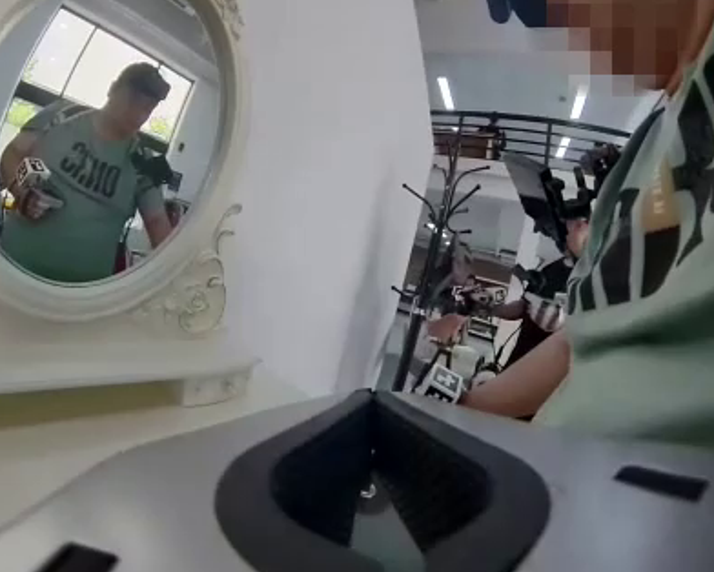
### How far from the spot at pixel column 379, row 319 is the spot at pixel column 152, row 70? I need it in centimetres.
about 151.1 centimeters

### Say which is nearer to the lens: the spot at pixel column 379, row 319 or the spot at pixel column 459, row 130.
the spot at pixel column 379, row 319

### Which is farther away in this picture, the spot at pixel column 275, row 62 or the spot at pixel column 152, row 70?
the spot at pixel column 275, row 62

